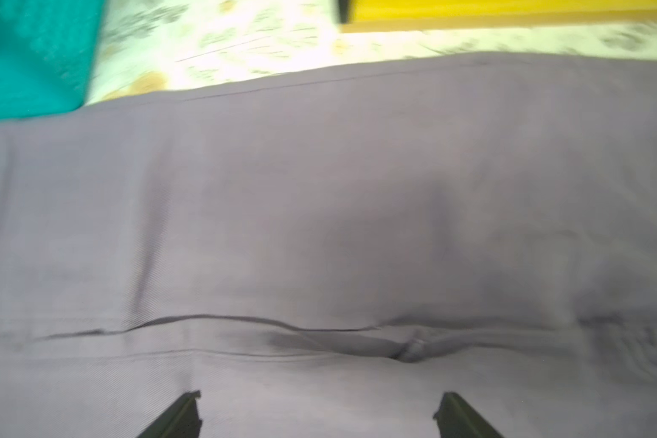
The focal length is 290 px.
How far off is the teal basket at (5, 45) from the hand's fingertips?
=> I'd put it at 13.9 inches.
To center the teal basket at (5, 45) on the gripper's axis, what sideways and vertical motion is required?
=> Move the gripper 10.1 inches left and 4.7 inches up.
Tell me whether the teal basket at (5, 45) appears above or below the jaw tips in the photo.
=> The teal basket at (5, 45) appears above the jaw tips in the photo.
